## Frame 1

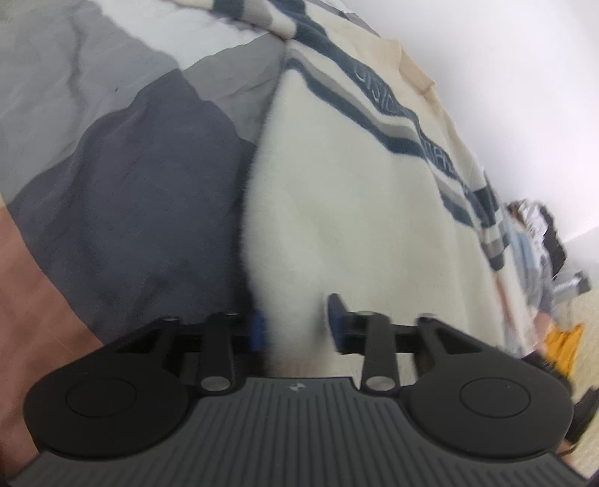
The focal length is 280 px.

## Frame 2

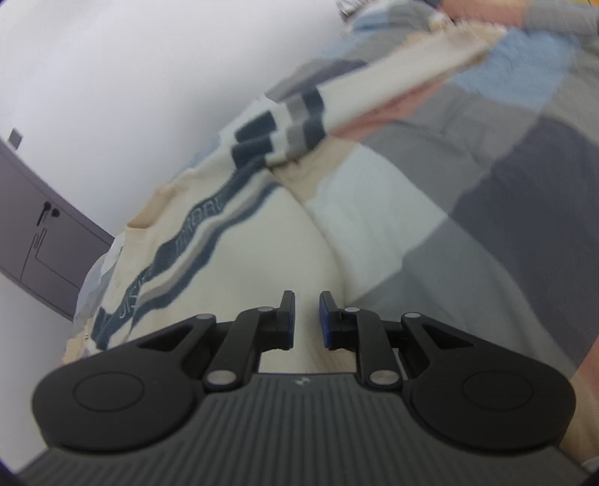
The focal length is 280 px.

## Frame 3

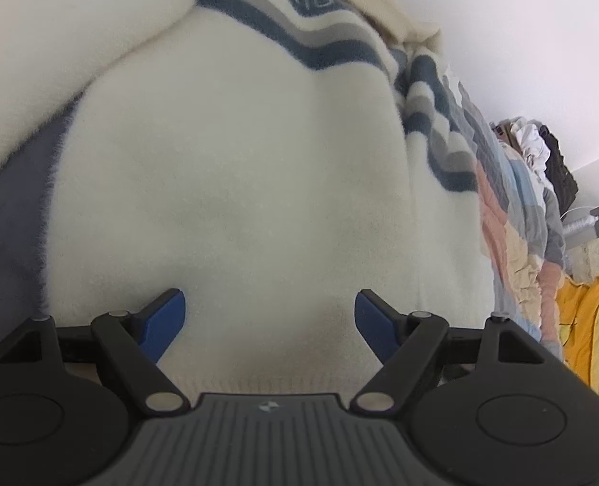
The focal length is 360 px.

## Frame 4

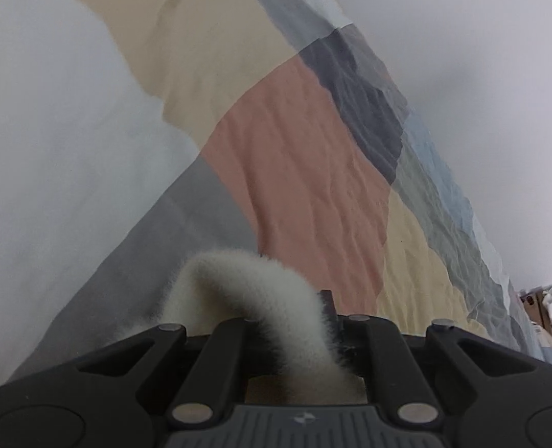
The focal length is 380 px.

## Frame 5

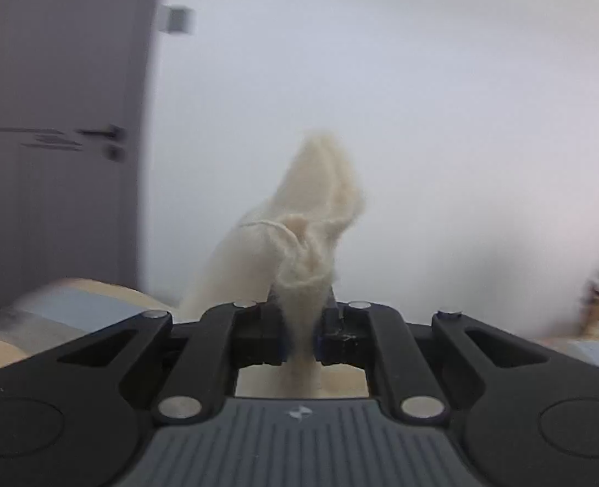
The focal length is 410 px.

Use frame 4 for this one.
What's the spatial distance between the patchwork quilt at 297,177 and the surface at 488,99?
roughly 0.943 m
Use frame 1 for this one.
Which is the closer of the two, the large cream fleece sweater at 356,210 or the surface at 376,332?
the surface at 376,332
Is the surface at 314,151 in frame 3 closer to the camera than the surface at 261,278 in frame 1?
no
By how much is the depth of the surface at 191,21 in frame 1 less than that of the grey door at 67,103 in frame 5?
0.982 m
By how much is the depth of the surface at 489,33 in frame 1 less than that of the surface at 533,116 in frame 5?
0.424 m
